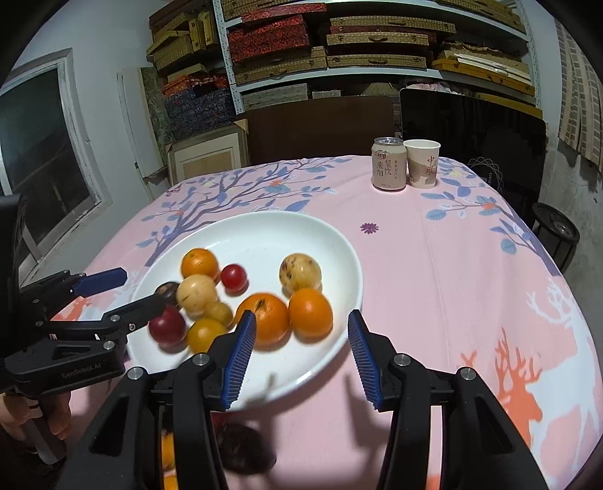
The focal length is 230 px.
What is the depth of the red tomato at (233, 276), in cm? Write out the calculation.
Real size ≈ 3.1 cm
Opposite edges: (229, 265), (240, 292)
Apparent size = √((240 − 229)² + (292 − 265)²) = 29 px
Distance = focal length × real size / apparent size = 230 × 3.1 / 29 = 24.6 cm
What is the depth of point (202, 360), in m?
0.073
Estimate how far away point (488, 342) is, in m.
0.143
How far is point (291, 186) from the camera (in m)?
0.456
